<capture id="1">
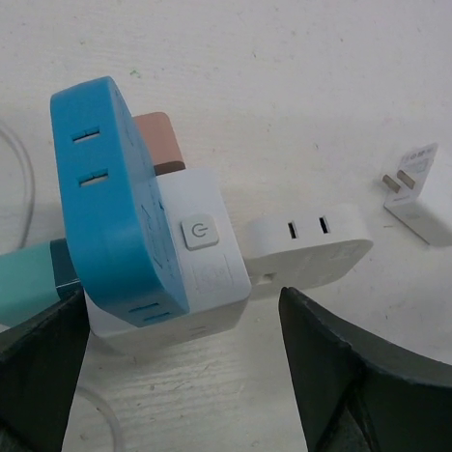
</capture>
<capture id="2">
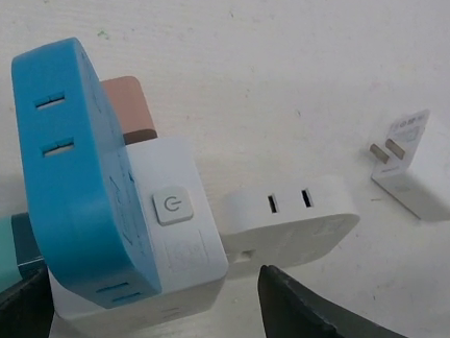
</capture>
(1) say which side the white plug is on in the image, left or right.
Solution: right
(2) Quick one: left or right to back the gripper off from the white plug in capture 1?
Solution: left
